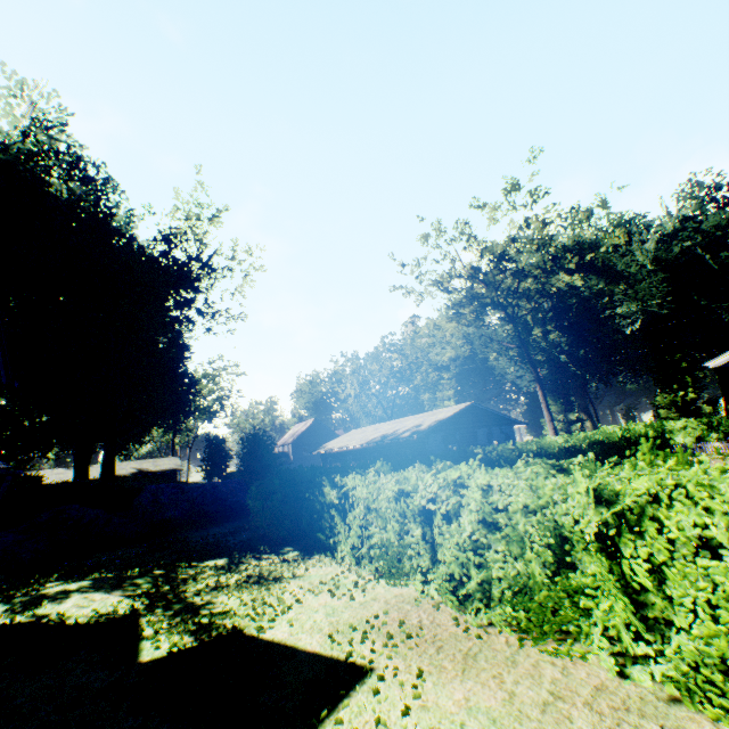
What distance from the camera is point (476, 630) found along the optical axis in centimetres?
568

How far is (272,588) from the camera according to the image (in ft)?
28.3

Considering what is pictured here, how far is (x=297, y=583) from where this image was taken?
8617 millimetres

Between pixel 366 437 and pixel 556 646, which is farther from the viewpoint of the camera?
pixel 366 437

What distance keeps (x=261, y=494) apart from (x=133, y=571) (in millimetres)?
4207

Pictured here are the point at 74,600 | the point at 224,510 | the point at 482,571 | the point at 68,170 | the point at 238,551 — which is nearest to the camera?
the point at 482,571

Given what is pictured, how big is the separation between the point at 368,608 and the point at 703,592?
523 cm

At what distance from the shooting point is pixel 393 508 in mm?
8312

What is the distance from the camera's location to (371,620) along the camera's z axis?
647cm

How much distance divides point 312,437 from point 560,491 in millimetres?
66681

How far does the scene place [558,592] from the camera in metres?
4.83

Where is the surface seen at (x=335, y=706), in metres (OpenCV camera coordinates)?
(-0.35, 4.09, 4.36)

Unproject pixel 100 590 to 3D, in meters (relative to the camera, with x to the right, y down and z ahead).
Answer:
(-6.66, 5.71, 9.21)

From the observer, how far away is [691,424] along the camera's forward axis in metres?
40.9

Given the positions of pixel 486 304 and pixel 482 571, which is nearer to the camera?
pixel 482 571

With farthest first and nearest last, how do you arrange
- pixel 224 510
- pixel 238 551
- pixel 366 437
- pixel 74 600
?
pixel 366 437, pixel 224 510, pixel 238 551, pixel 74 600

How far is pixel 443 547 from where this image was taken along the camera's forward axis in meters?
7.25

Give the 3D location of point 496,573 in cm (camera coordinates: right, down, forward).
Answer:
(208, 330, 576)

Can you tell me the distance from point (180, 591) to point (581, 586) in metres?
8.95

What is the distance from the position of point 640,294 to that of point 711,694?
200 ft

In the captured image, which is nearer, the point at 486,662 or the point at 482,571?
the point at 486,662

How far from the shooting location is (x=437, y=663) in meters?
4.96

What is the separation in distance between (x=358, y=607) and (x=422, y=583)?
60.6 inches
